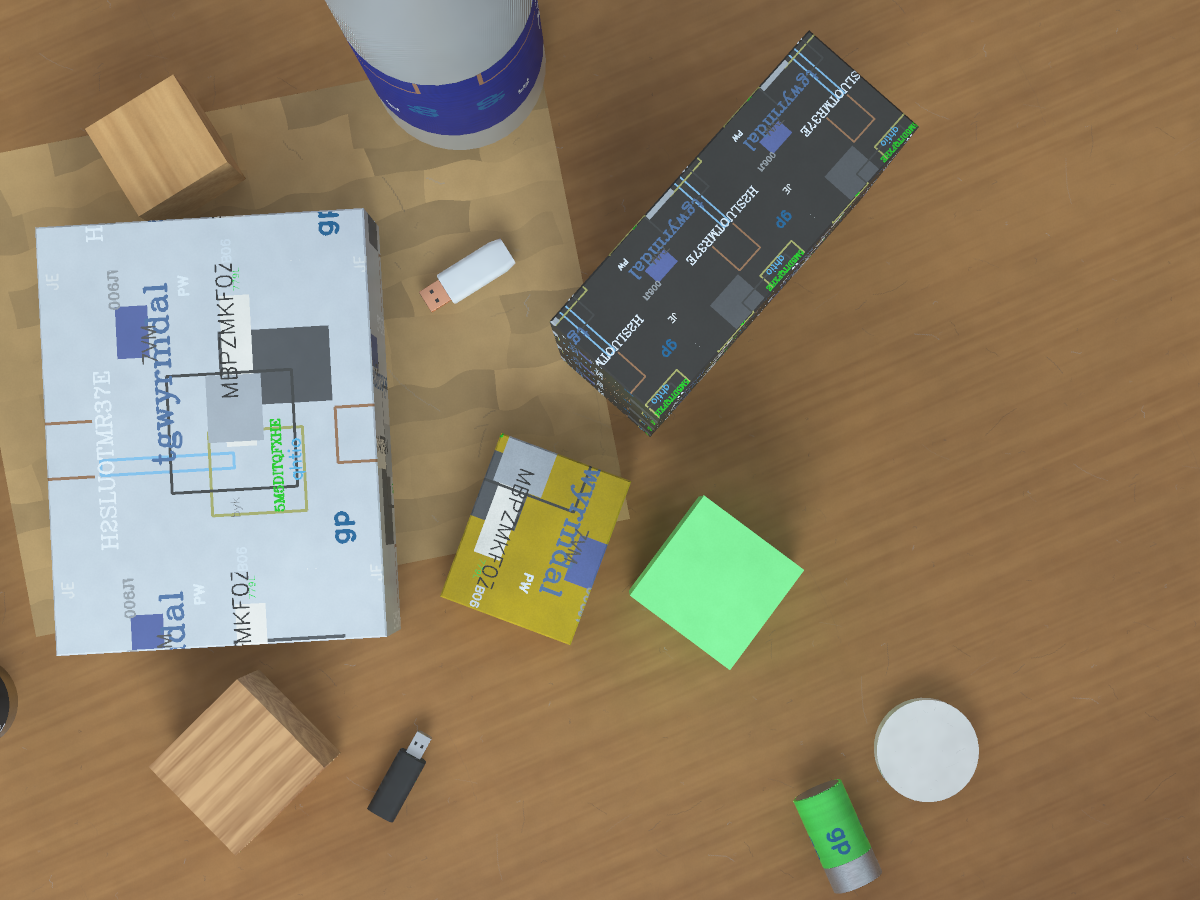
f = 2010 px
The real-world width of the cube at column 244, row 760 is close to seventy-two millimetres.
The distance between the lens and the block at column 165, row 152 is nine hundred sixty-nine millimetres.
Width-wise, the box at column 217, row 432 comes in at one hundred sixty-two millimetres.
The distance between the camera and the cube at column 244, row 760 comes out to nine hundred fifty-one millimetres.
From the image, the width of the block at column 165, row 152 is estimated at fifty-three millimetres.
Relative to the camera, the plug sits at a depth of nine hundred ninety-six millimetres.
